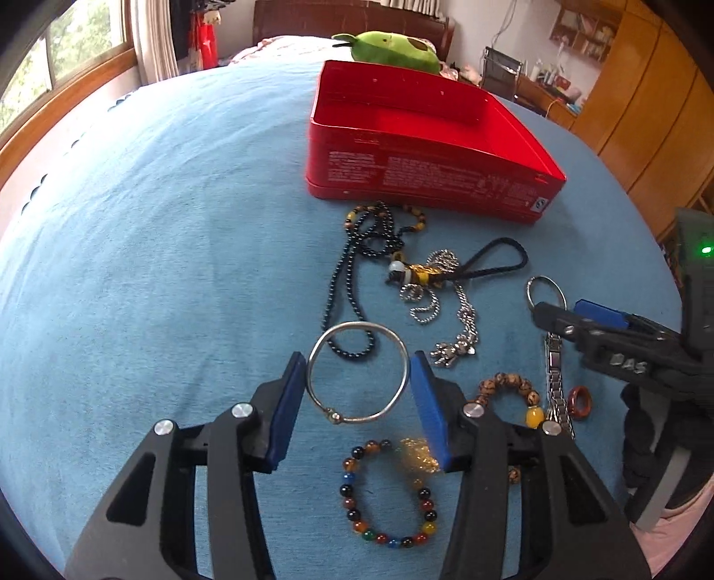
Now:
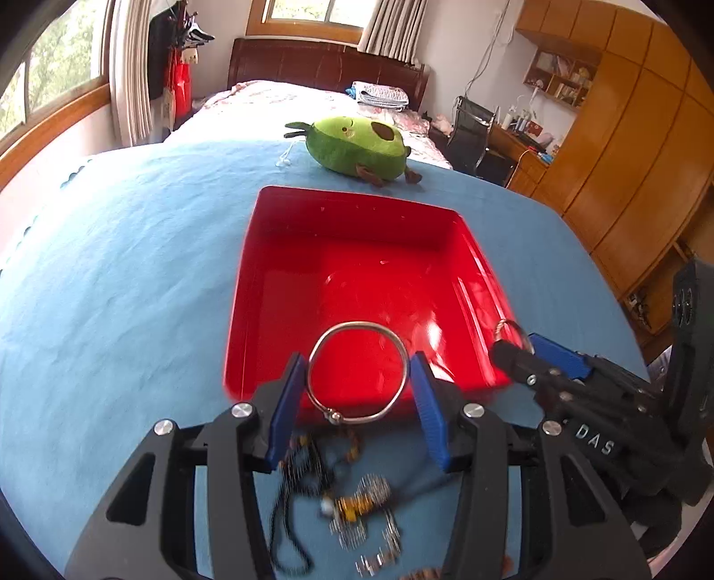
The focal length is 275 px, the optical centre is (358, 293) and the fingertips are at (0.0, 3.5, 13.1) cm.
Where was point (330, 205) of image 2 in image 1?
[382, 77]
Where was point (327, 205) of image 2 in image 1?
[380, 76]
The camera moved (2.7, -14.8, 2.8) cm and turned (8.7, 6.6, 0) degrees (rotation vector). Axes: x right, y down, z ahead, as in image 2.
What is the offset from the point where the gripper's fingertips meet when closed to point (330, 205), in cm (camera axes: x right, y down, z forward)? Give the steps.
Match in image 1: (382, 77)
Lens distortion: too large to triangulate
Depth by eye ≈ 30.5 cm
Right of the camera ≈ -3.2 cm
Down from the camera ≈ -10.1 cm
Offset = (right, down, depth) - fingertips = (-3.2, -10.1, 30.5) - (0.0, 3.5, 13.1) = (-3.2, -13.6, 17.4) cm
Would closing now pinch that exact spot? no
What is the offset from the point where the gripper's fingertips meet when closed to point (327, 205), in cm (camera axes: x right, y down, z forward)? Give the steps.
Match in image 1: (380, 76)
Lens distortion: too large to triangulate
Depth by eye ≈ 30.3 cm
Right of the camera ≈ -3.5 cm
Down from the camera ≈ -10.2 cm
Offset = (right, down, depth) - fingertips = (-3.5, -10.2, 30.3) - (0.0, 3.5, 13.1) = (-3.5, -13.7, 17.2) cm
Would closing now pinch that exact spot? no
